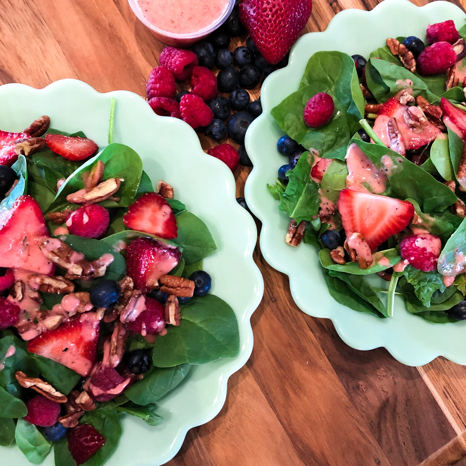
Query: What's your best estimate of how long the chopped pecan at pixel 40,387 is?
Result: Approx. 1.2 in.
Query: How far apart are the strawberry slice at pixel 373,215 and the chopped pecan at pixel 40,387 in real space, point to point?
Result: Approx. 7.8 in.
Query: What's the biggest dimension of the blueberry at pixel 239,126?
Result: Approx. 0.7 in.
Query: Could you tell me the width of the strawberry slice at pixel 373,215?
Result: Approx. 1.2 in.
